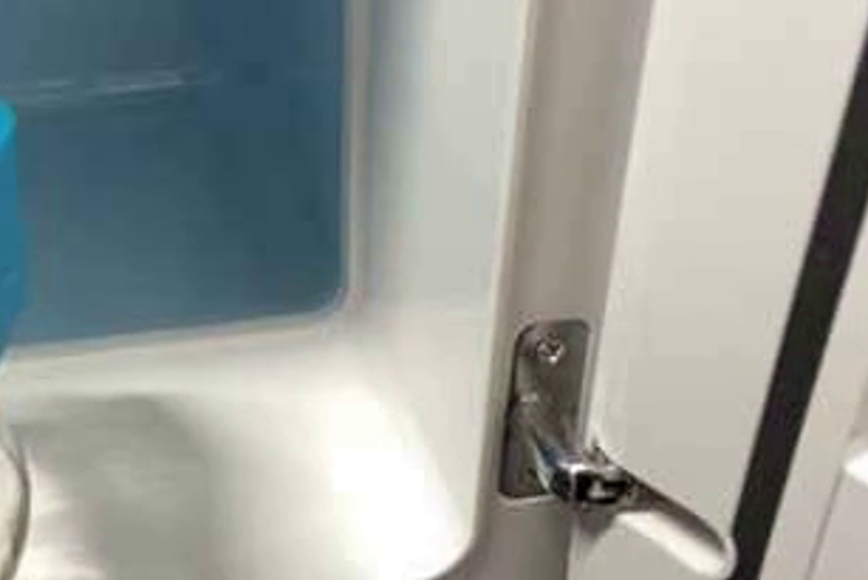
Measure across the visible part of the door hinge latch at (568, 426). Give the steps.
Real size ~ 2.7 cm
Opposite edges: (568, 321), (568, 502)
Size in pixels = 502 - 321 = 181 px
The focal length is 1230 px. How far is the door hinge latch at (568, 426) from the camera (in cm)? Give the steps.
Depth = focal length * real size / size in pixels = 1230 * 2.7 / 181 = 18.3 cm
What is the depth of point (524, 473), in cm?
20.2
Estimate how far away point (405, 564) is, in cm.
21.6
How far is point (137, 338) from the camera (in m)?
0.275
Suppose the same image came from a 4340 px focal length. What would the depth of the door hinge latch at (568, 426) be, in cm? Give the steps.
Depth = focal length * real size / size in pixels = 4340 * 2.7 / 181 = 64.7 cm
